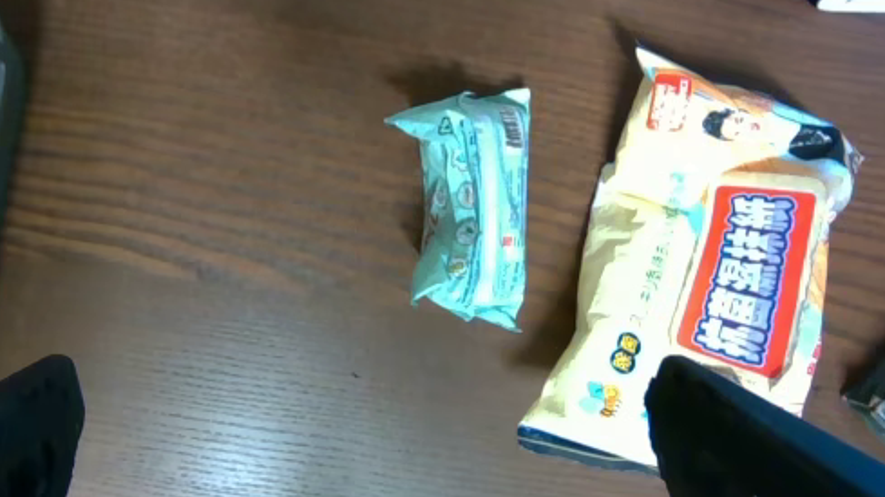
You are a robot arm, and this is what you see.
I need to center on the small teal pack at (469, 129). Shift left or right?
Right, no doubt.
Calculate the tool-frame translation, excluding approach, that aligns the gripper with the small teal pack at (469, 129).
The gripper should go 0.053 m right and 0.028 m down.
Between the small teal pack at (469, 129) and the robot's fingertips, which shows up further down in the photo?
The robot's fingertips are further down in the photo.
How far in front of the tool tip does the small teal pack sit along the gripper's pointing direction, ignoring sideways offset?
Around 0.193 m forward.
